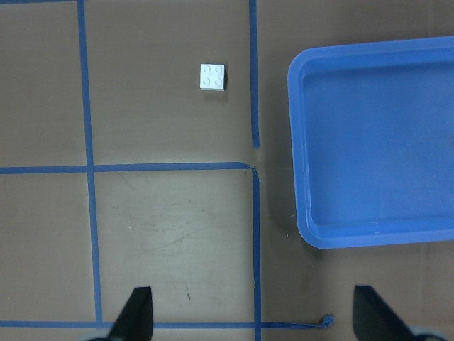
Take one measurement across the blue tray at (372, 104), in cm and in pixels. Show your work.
Actual size ≈ 26.2 cm
Edges: (369, 43), (383, 243)
Size in pixels = sqrt((383 - 369)^2 + (243 - 43)^2) = 200 px
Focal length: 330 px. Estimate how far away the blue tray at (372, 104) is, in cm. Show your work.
Depth = focal length * actual size / size in pixels = 330 * 26.2 / 200 = 43.2 cm
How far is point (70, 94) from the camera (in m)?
0.479
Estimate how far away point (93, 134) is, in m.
0.482
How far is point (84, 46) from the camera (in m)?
0.472
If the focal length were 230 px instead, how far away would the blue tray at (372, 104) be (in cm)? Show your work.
Depth = focal length * actual size / size in pixels = 230 * 26.2 / 200 = 30.1 cm
